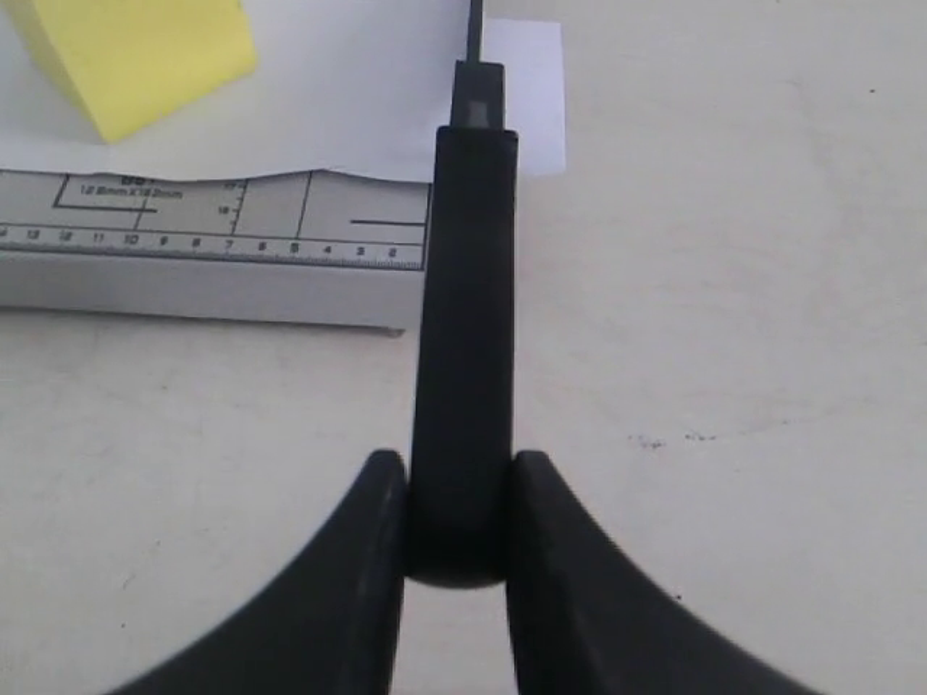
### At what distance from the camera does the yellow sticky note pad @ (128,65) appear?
0.228 metres

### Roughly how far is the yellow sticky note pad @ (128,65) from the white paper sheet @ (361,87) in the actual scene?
0.076 metres

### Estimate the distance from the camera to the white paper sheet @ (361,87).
0.258 metres

